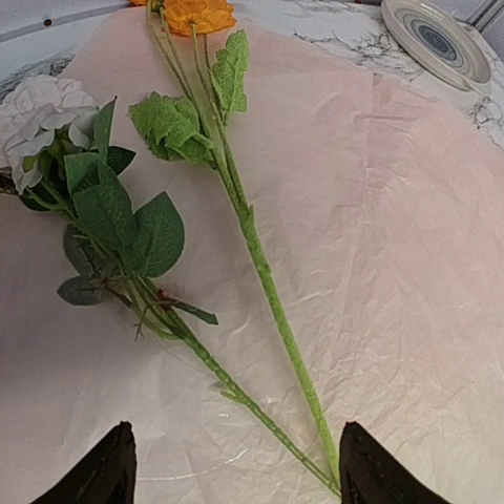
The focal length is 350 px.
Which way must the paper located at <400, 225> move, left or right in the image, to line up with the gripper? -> Left
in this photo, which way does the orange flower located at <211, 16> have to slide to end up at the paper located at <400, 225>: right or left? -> Right
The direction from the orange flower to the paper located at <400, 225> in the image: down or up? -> Down
